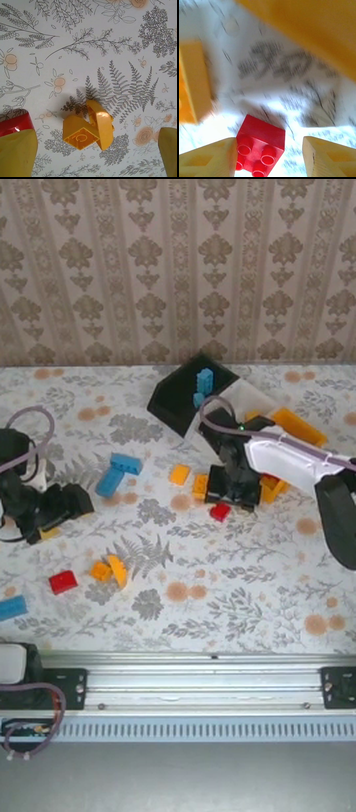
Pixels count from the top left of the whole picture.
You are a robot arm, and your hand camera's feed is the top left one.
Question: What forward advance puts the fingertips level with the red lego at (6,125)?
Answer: 64 millimeters or so.

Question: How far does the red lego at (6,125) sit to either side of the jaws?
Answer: For the red lego at (6,125): 96 millimeters to the left.

